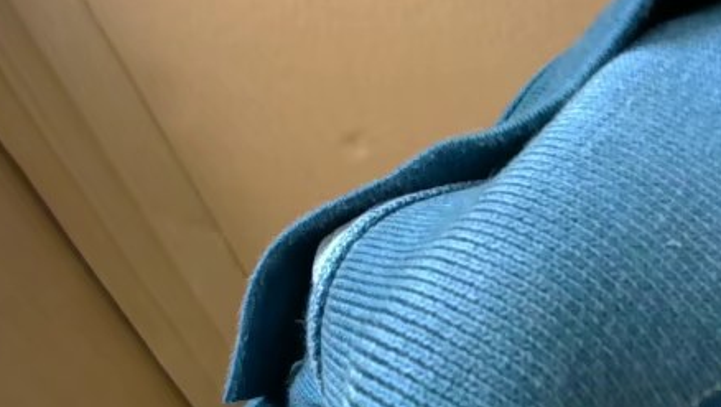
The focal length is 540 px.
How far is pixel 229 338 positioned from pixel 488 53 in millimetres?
365

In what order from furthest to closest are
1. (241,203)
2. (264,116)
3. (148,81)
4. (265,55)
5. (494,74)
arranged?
(241,203) → (148,81) → (264,116) → (265,55) → (494,74)

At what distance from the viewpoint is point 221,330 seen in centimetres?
51.0

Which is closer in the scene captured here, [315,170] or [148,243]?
[315,170]

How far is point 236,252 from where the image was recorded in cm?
50.7

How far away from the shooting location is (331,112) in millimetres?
361

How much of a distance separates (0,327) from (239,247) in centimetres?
18.8

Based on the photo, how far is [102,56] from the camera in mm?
421

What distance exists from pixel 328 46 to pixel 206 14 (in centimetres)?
9.0

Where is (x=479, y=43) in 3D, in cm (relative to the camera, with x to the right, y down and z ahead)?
(6.4, -8.4, 28.5)

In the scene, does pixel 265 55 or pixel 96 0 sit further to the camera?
pixel 96 0

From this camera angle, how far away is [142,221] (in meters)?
0.46

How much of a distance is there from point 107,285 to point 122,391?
3.49 inches

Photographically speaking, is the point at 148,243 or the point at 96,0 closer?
the point at 96,0

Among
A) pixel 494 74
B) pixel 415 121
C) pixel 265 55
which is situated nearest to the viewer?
pixel 494 74

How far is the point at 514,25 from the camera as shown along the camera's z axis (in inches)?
10.68

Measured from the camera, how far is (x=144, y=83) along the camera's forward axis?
16.93 inches

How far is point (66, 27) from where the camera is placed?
40.8 centimetres

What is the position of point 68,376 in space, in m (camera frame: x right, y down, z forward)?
(-0.224, 0.133, 0.417)

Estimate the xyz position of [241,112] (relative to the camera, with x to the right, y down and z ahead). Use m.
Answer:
(-0.086, -0.065, 0.402)

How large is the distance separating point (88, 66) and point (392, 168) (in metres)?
0.24

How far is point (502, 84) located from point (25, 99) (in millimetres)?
334

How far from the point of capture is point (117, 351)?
444mm
